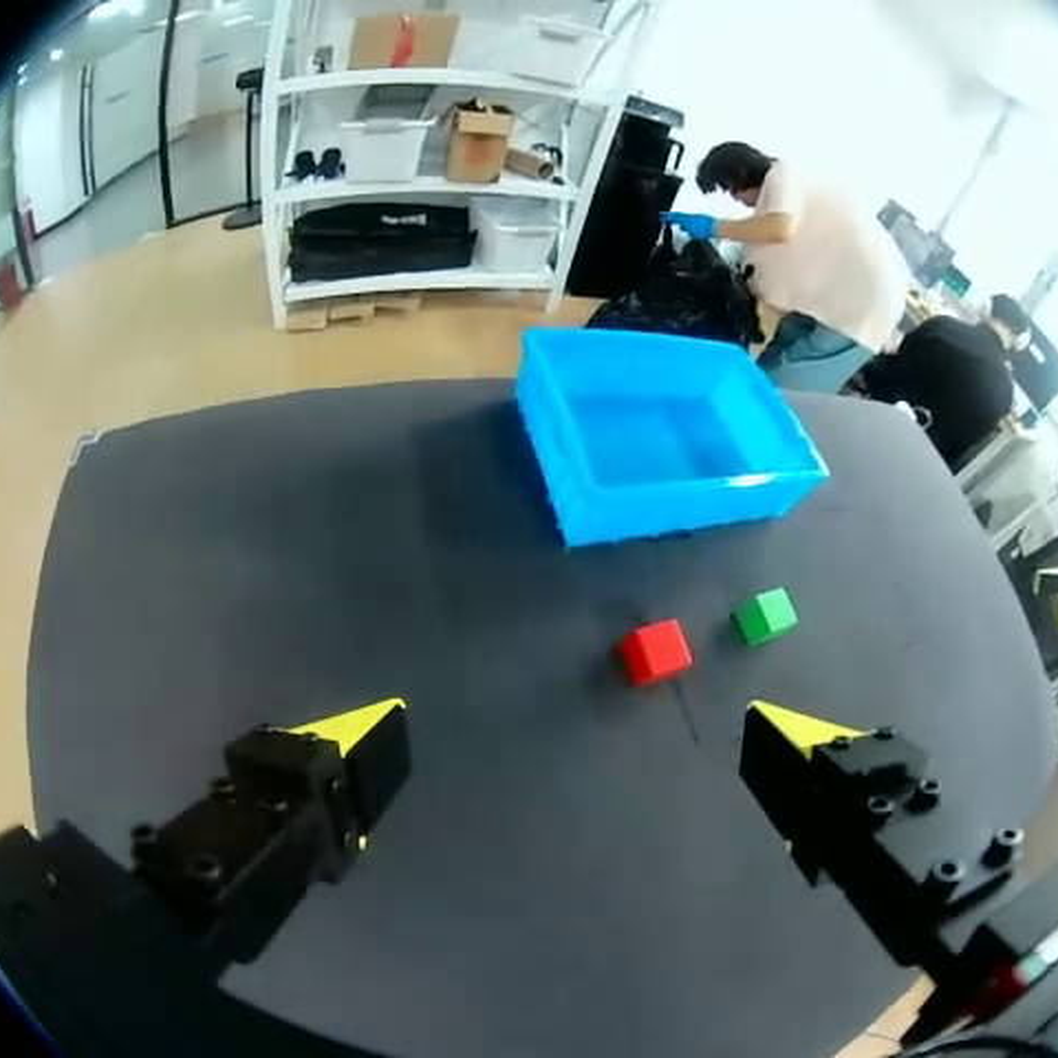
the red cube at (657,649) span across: 4.1 cm.
